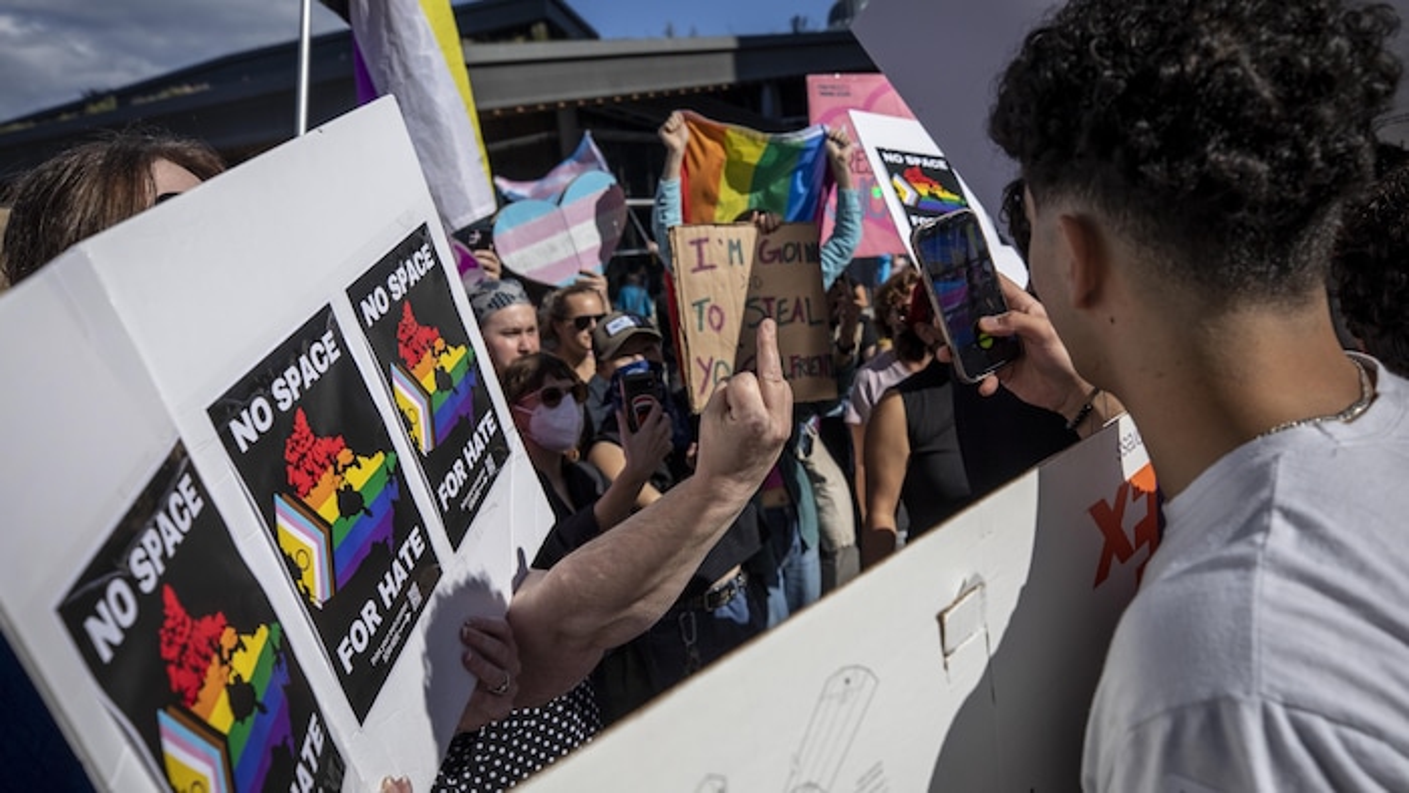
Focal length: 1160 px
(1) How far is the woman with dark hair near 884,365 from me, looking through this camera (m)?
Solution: Roughly 3.193 m
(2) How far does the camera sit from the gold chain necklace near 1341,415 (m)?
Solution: Roughly 1.028 m
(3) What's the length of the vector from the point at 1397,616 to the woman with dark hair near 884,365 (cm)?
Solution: Roughly 229.3 cm
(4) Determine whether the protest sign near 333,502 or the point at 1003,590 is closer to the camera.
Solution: The protest sign near 333,502
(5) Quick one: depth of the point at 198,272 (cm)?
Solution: Roughly 94.5 cm
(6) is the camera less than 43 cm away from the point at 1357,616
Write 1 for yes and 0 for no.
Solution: 0
